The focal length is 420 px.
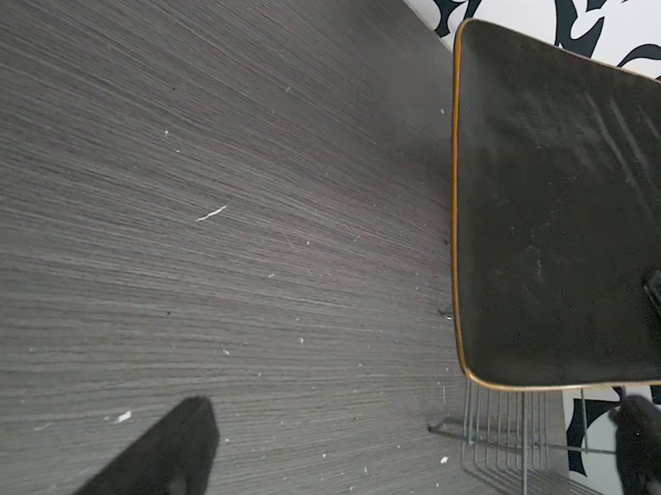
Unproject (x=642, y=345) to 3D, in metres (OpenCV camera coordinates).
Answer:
(0.196, 0.059, 0.242)

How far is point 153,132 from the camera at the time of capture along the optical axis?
0.284 meters

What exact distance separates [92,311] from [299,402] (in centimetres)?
15.3

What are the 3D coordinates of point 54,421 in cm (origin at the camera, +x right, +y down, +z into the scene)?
(-12.8, 7.5, 24.5)

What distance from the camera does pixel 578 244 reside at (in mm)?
240

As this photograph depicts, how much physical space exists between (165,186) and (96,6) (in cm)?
10.7

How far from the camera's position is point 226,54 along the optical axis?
323mm

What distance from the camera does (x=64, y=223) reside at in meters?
0.251

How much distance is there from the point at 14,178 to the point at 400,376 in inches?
12.80

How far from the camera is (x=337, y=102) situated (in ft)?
1.311

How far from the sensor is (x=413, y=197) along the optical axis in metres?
0.470

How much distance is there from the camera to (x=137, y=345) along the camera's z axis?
0.889ft

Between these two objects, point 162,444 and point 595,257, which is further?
point 595,257

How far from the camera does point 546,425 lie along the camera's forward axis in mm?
636

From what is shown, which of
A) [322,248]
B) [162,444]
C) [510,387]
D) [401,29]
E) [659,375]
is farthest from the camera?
[401,29]

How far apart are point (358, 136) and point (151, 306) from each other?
9.20 inches

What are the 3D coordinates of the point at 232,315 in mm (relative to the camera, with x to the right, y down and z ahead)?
(-62, 40, 310)

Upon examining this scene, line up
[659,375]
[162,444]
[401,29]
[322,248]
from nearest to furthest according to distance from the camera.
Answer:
[162,444] → [659,375] → [322,248] → [401,29]

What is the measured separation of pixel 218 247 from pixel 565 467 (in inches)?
26.33

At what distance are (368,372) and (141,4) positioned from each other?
317 millimetres

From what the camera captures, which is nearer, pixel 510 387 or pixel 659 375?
pixel 510 387

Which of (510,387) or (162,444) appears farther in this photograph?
(510,387)

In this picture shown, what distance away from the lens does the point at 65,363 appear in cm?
24.9
